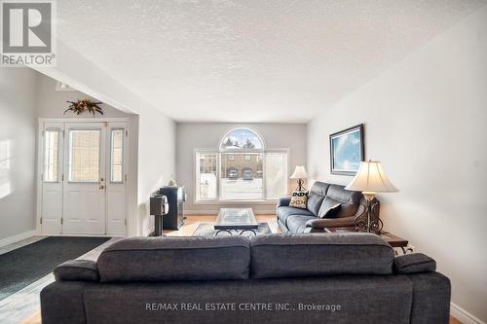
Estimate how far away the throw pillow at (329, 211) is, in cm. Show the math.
Edges: (320, 218), (341, 203)
True size ≈ 33.6 cm
Apparent size = √((341 - 320)² + (218 - 203)²) = 26 px
Focal length ≈ 240 px
Distance from the camera = focal length × true size / apparent size = 240 × 33.6 / 26 = 310.2 cm
